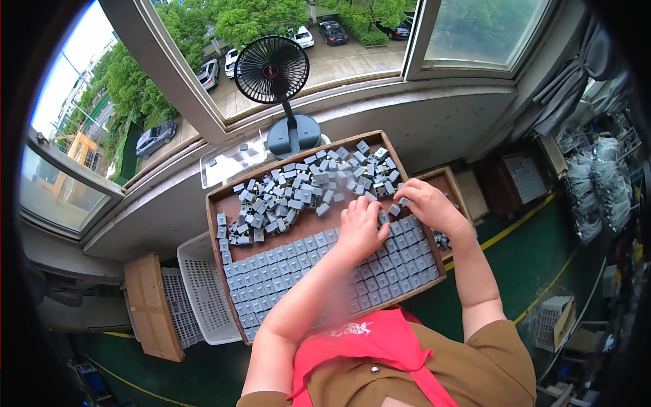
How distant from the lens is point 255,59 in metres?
0.334

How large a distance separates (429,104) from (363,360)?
0.842 m

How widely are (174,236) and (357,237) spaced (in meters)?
1.256

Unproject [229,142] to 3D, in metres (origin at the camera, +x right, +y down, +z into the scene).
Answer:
(-0.363, -0.213, 0.605)

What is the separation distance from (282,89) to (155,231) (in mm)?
1038

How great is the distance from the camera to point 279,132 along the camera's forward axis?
0.589 m

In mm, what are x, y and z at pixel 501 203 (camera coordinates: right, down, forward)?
(1351, -22, 1350)

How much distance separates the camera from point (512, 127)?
0.965 meters

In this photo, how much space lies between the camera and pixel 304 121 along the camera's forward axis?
0.600 meters

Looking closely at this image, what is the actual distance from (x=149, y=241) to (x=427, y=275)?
1.296 m

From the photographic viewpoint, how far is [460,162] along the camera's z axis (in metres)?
1.634

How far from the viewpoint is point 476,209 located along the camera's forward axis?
1.444m

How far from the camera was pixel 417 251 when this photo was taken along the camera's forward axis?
0.432m

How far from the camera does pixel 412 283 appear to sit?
0.412 m

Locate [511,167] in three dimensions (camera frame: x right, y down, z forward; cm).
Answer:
(136.5, -30.8, 121.4)

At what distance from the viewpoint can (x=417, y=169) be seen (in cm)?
131.0
